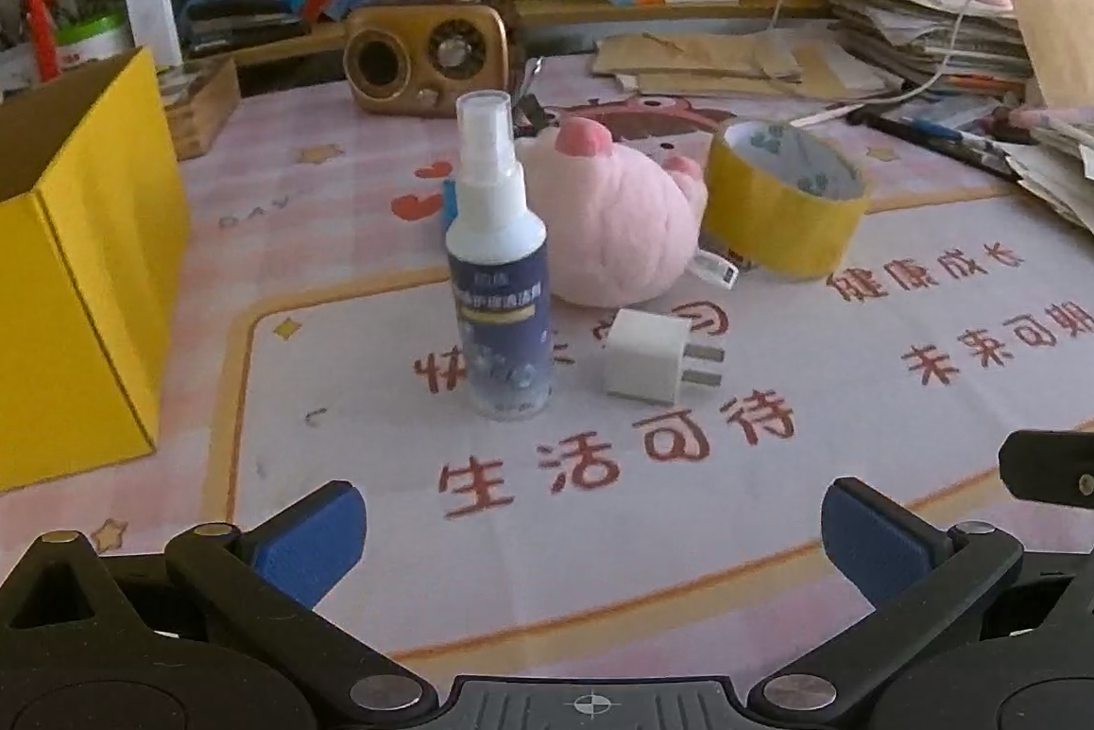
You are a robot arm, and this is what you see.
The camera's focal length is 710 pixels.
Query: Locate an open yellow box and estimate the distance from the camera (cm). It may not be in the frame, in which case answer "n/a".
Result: <26, 268>, 17.4 cm
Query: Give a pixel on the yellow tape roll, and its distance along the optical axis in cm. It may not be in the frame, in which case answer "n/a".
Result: <782, 198>, 31.1 cm
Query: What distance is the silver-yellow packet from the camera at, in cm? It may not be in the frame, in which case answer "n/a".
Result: n/a
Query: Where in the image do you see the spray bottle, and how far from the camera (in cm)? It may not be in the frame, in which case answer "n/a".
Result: <498, 268>, 22.1 cm
